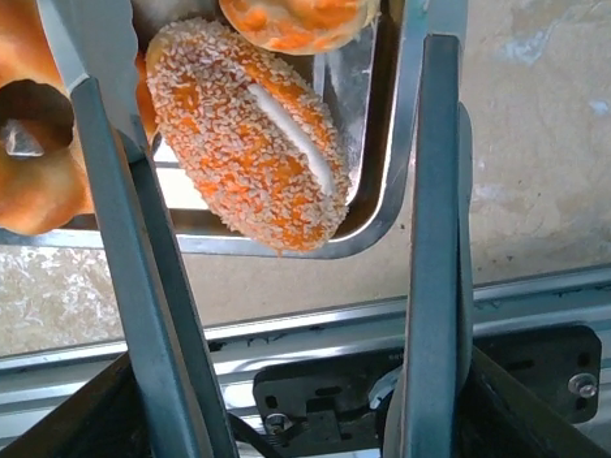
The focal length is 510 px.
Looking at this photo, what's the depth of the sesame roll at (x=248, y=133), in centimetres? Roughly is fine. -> around 19 centimetres
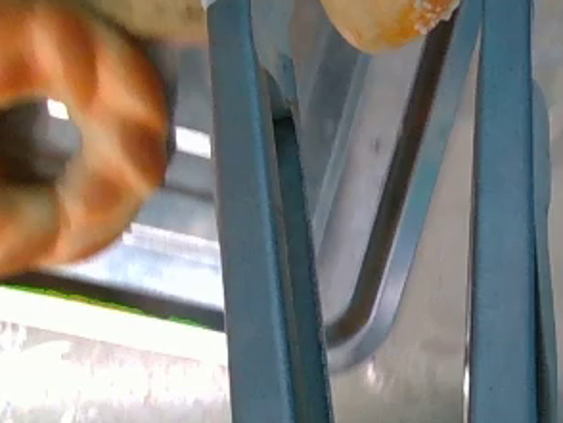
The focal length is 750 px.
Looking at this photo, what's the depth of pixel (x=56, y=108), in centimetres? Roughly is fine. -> around 32 centimetres
